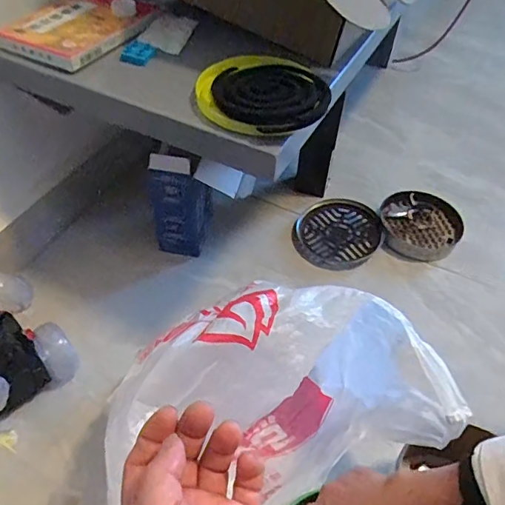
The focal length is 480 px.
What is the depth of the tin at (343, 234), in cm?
82.4
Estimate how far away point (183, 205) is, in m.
0.70
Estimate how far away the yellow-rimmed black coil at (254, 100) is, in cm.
51.8
